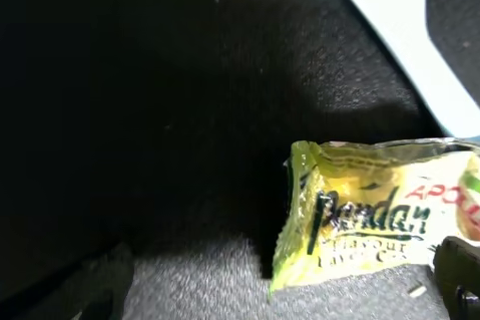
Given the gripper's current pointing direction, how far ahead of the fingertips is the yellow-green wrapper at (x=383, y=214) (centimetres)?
1.6
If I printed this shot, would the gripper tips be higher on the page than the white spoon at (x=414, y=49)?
no
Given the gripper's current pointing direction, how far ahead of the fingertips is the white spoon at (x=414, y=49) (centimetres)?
4.1
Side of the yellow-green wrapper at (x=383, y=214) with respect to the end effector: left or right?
right
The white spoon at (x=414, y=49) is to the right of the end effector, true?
yes
